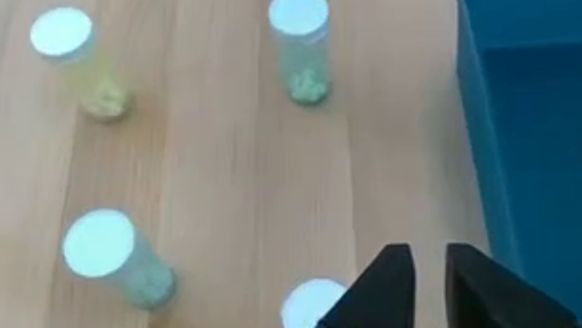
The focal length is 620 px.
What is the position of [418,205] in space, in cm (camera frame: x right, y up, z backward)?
(6.1, -2.0, -28.9)

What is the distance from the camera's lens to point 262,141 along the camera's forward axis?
1.026 ft

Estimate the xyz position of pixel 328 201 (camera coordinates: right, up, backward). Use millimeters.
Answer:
(19, -18, -294)

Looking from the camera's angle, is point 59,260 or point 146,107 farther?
point 146,107

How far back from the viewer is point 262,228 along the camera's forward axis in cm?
29.0

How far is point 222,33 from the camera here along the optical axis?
1.142 ft

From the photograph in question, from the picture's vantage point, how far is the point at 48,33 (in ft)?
0.924

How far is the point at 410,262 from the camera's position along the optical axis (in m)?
0.097

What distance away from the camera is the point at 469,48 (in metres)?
0.265

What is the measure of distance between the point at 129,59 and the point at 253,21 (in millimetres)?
70

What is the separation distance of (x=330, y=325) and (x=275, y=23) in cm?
21.5

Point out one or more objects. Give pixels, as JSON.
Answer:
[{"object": "narrow slit", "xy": [425, 311]}]

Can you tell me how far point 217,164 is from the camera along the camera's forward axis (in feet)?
1.014

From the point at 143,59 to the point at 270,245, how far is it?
13.0 cm

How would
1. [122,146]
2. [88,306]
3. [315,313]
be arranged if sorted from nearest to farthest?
[315,313] < [88,306] < [122,146]

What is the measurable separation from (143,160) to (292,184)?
0.076 m

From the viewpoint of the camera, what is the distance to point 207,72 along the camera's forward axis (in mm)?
336

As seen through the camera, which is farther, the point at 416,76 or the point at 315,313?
the point at 416,76
